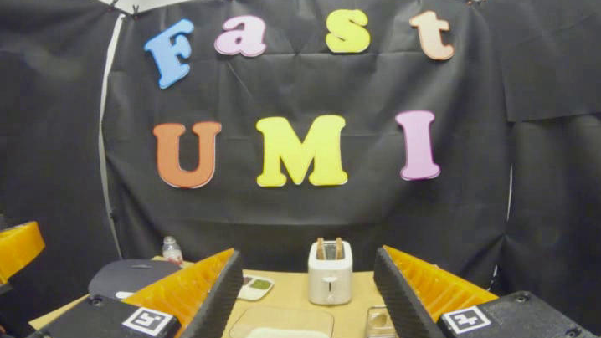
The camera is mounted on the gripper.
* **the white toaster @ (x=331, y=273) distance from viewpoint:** 68.2 cm
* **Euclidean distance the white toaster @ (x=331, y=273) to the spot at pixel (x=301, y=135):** 62.3 cm
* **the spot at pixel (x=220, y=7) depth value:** 107.1 cm
